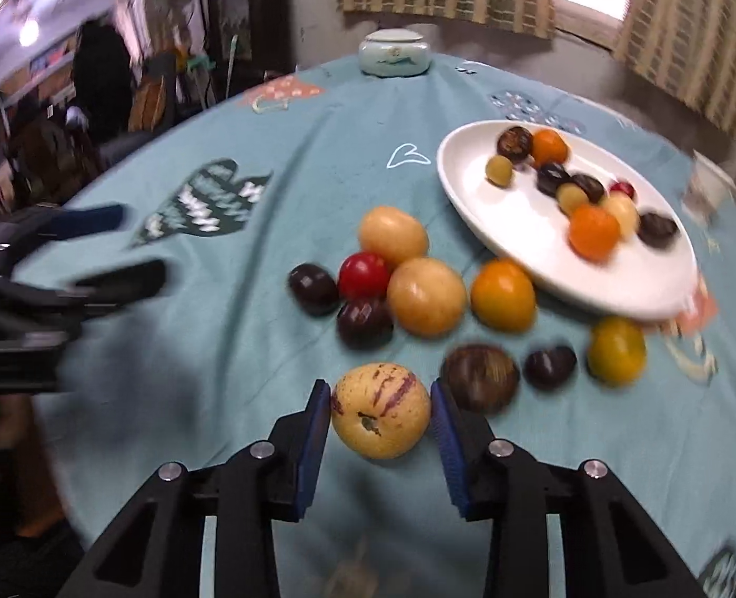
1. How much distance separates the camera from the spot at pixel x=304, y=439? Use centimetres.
8.0
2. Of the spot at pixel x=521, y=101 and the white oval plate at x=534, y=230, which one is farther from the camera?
spot at pixel x=521, y=101
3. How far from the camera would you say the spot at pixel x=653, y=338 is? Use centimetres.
15.9
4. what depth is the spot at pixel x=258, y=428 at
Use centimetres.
15.3
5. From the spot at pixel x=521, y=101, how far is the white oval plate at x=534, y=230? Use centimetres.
35.9
